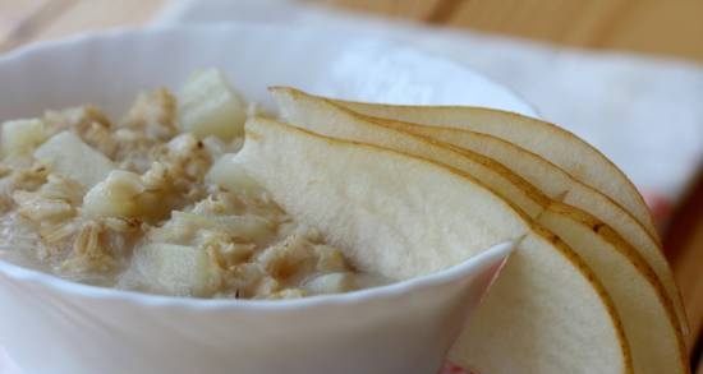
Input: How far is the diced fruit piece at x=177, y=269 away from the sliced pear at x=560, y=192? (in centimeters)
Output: Approx. 7.7 centimeters.
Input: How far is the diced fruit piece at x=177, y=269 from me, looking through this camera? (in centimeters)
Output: Approx. 31.6 centimeters.
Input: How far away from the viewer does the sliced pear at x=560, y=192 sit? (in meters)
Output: Approx. 0.319 meters.
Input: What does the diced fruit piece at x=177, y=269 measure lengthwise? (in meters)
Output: Approx. 0.017 meters.
